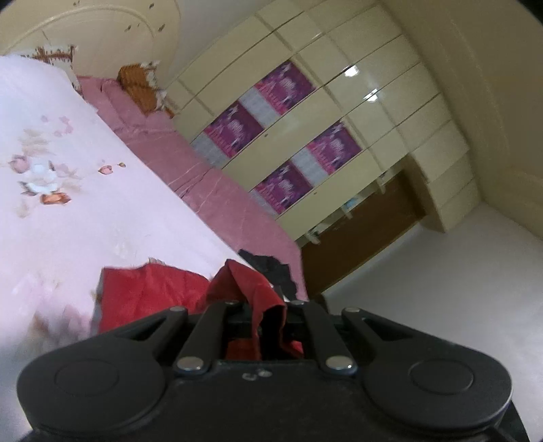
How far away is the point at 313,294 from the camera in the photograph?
3.561 m

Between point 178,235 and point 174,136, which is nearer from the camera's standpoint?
point 178,235

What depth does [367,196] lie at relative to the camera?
2948 mm

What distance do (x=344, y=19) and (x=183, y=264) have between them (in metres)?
2.524

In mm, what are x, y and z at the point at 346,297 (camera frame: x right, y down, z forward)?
(1139, 938, 3372)

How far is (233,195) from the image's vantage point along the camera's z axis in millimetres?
1700

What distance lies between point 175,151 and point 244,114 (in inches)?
37.89

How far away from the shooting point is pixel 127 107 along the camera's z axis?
113.8 centimetres

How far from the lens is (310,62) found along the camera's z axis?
1.895m

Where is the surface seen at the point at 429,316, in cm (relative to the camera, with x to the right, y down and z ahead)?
(175.3, 91.1, 220.0)

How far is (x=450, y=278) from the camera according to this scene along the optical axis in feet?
7.457

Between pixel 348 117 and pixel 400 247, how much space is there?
2.043 meters

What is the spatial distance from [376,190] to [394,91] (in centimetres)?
125.8

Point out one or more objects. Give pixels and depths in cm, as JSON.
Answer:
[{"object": "pale floral bedspread", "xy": [68, 204], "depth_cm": 26.5}, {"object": "red garment", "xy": [149, 296], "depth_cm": 29.1}]

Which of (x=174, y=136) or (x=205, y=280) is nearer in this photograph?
(x=205, y=280)

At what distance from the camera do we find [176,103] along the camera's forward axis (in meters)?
2.048

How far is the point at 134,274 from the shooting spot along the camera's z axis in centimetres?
29.2

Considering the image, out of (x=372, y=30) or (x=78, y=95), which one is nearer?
(x=78, y=95)
